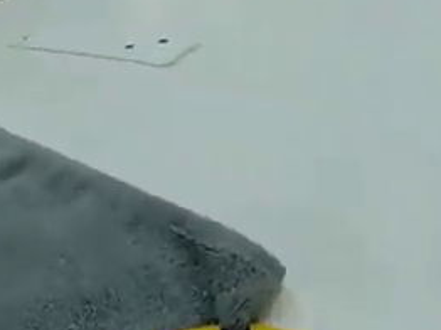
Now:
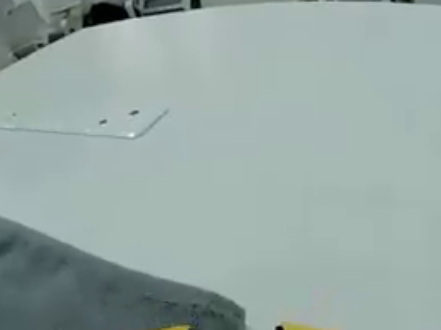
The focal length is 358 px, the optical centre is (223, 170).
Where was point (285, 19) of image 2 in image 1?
out of view
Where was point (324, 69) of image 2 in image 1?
[358, 29]
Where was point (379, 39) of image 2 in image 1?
[412, 11]
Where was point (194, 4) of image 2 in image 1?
out of view
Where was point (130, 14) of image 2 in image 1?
out of view
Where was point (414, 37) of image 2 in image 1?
out of view
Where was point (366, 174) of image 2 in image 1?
[400, 136]
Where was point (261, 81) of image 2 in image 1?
[295, 29]
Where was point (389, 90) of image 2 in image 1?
[423, 60]
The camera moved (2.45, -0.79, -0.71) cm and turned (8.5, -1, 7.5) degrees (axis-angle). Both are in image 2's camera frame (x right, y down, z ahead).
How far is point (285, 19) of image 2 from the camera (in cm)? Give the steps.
In image 1: out of view, so can't triangulate
Depth by eye ≈ 59.8 cm
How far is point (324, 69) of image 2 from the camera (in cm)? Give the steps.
In image 1: (358, 29)
Lens distortion: too large to triangulate
Depth by eye ≈ 36.8 cm
